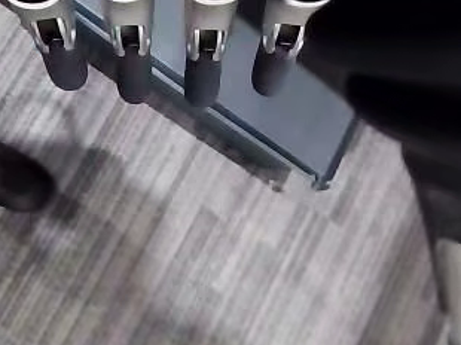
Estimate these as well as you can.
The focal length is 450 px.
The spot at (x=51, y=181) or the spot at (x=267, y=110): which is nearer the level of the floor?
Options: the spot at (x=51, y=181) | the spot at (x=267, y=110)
the spot at (x=51, y=181)
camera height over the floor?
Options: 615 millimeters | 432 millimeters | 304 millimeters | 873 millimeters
615 millimeters
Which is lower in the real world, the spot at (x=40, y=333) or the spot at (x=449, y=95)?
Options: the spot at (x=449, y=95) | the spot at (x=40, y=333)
the spot at (x=40, y=333)
